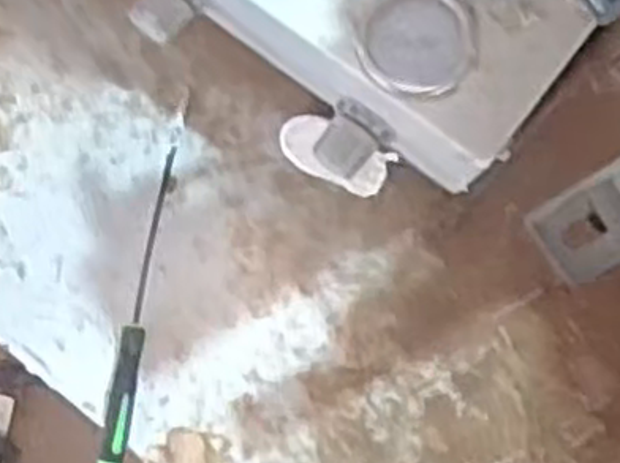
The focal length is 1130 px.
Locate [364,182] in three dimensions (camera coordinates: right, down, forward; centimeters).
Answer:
(3.1, -2.9, 67.3)

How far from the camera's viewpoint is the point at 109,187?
0.690 metres

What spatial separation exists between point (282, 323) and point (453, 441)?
120 mm

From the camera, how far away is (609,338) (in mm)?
683

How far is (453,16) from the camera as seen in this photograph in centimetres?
57.1

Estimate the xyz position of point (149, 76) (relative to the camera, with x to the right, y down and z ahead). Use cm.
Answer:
(-9.9, -9.6, 68.9)

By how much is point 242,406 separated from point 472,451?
0.135m

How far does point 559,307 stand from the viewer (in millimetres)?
684

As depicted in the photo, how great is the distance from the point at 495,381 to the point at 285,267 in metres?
0.139

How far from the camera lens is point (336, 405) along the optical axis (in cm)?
68.0

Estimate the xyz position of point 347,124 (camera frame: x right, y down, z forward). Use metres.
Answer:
(0.020, -0.059, 0.625)

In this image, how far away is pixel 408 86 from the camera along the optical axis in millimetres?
570

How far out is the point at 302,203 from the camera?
69.0 cm

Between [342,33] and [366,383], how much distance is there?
0.219m

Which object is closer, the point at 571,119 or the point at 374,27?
the point at 374,27

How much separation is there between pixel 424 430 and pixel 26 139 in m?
0.299

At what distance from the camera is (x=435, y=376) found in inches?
26.81

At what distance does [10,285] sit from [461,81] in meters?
0.307

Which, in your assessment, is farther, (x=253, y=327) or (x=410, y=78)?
(x=253, y=327)

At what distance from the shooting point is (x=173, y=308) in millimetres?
687

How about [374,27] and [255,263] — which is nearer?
[374,27]
